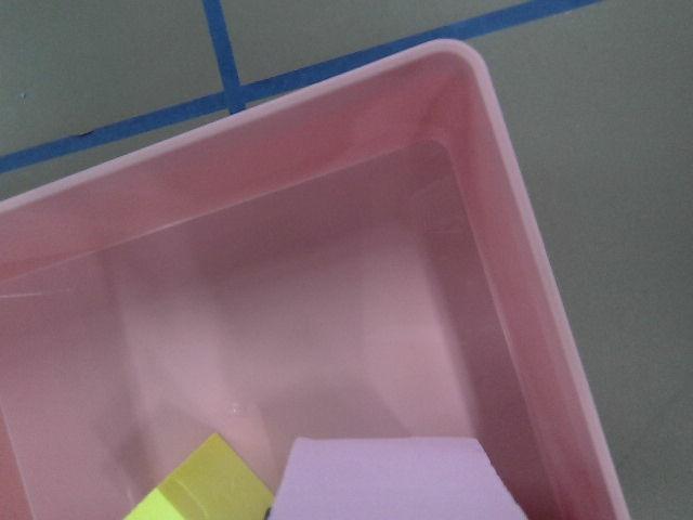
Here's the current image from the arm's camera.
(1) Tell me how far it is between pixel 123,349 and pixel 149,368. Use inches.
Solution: 0.8 inches.
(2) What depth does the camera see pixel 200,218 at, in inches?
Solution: 11.1 inches.
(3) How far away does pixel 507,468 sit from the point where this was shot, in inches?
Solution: 10.3 inches.
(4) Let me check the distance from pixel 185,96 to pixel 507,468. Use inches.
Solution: 10.5 inches.
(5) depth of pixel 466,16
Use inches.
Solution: 10.2 inches.
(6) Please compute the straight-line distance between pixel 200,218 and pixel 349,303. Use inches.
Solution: 3.8 inches.
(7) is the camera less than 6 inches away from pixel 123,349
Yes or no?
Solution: No.
